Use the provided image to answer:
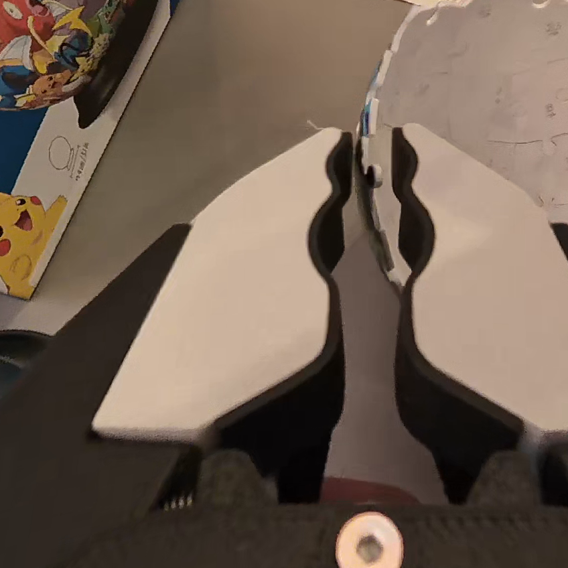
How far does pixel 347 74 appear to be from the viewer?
0.750 feet

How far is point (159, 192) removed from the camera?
9.44 inches

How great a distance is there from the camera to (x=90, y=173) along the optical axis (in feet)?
0.806

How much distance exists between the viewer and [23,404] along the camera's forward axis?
0.250 feet

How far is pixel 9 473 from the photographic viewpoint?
0.070m

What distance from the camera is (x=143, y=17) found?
241 mm

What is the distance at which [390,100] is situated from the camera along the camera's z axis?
0.137m
